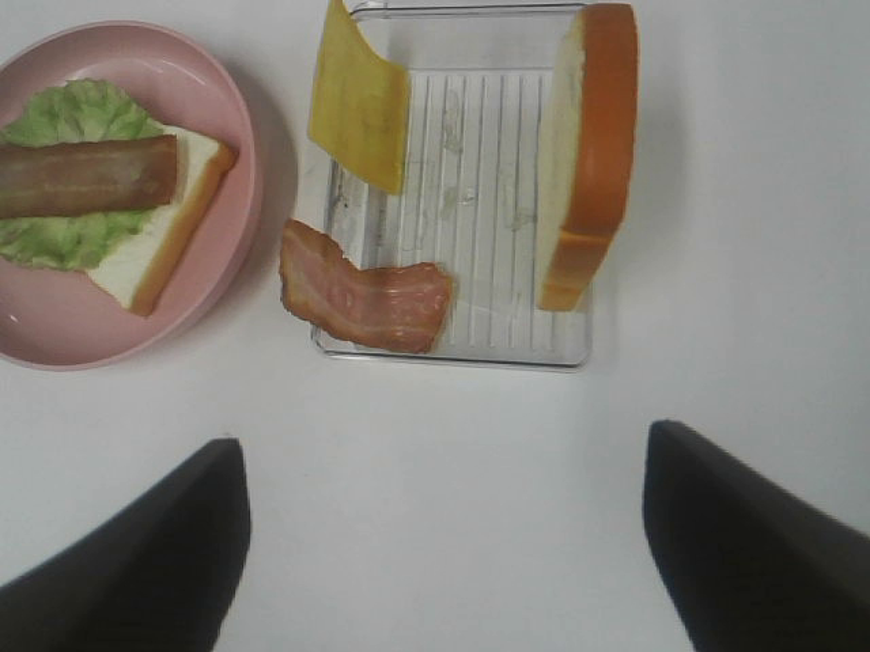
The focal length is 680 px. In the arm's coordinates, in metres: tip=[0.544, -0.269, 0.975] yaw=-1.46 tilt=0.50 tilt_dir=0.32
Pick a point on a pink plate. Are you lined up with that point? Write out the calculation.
Pink plate: at (61, 322)
Going straight down, the gripper lands at: (475, 419)
Offset right in the picture: about -0.236 m
Offset up in the picture: about 0.053 m
Picture right, in the arm's axes = (cos(yaw), sin(yaw)) = (cos(-1.46), sin(-1.46)) = (0.111, -0.994)
Picture up, in the arm's axes = (-sin(yaw), cos(yaw)) = (0.994, 0.111)
Move = offset right * picture right + offset up * picture up = -0.236 * (0.111, -0.994) + 0.053 * (0.994, 0.111) = (0.026, 0.240) m
New position = tip + move = (0.544, -0.269) + (0.026, 0.240) = (0.570, -0.029) m
Length of the move = sqrt(0.026^2 + 0.240^2) = 0.241 m
Lined up (within 0.02 m)? 0.241 >= 0.02, so no
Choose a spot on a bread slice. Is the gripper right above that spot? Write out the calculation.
Bread slice: at (133, 272)
Going straight down, the gripper lands at: (475, 419)
Offset right in the picture: about -0.185 m
Offset up in the picture: about 0.079 m
Picture right, in the arm's axes = (cos(yaw), sin(yaw)) = (cos(-1.46), sin(-1.46)) = (0.111, -0.994)
Picture up, in the arm's axes = (-sin(yaw), cos(yaw)) = (0.994, 0.111)
Move = offset right * picture right + offset up * picture up = -0.185 * (0.111, -0.994) + 0.079 * (0.994, 0.111) = (0.058, 0.193) m
New position = tip + move = (0.544, -0.269) + (0.058, 0.193) = (0.602, -0.076) m
Length of the move = sqrt(0.058^2 + 0.193^2) = 0.202 m
Lined up (within 0.02 m)? 0.202 >= 0.02, so no
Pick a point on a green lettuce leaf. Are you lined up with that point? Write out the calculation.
Green lettuce leaf: at (86, 109)
Going straight down, the gripper lands at: (475, 419)
Offset right in the picture: about -0.222 m
Offset up in the picture: about 0.175 m
Picture right, in the arm's axes = (cos(yaw), sin(yaw)) = (cos(-1.46), sin(-1.46)) = (0.111, -0.994)
Picture up, in the arm's axes = (-sin(yaw), cos(yaw)) = (0.994, 0.111)
Move = offset right * picture right + offset up * picture up = -0.222 * (0.111, -0.994) + 0.175 * (0.994, 0.111) = (0.149, 0.240) m
New position = tip + move = (0.544, -0.269) + (0.149, 0.240) = (0.693, -0.029) m
Length of the move = sqrt(0.149^2 + 0.240^2) = 0.282 m
Lined up (within 0.02 m)? 0.282 >= 0.02, so no
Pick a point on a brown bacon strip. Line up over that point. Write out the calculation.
Brown bacon strip: at (390, 309)
Going straight down, the gripper lands at: (475, 419)
Offset right in the picture: about -0.045 m
Offset up in the picture: about 0.058 m
Picture right, in the arm's axes = (cos(yaw), sin(yaw)) = (cos(-1.46), sin(-1.46)) = (0.111, -0.994)
Picture up, in the arm's axes = (-sin(yaw), cos(yaw)) = (0.994, 0.111)
Move = offset right * picture right + offset up * picture up = -0.045 * (0.111, -0.994) + 0.058 * (0.994, 0.111) = (0.053, 0.051) m
New position = tip + move = (0.544, -0.269) + (0.053, 0.051) = (0.597, -0.218) m
Length of the move = sqrt(0.053^2 + 0.051^2) = 0.074 m
Lined up before the move (within 0.02 m)? 0.074 >= 0.02, so no
